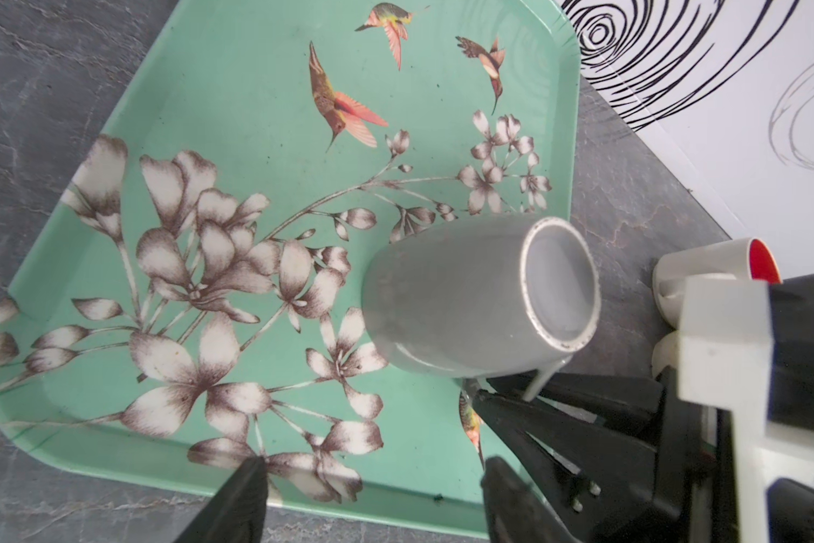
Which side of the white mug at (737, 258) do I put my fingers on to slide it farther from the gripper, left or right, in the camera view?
left
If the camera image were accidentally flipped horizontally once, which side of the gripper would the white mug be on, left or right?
left
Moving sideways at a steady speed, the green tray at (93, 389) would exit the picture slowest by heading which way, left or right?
right
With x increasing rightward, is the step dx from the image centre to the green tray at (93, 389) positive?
no
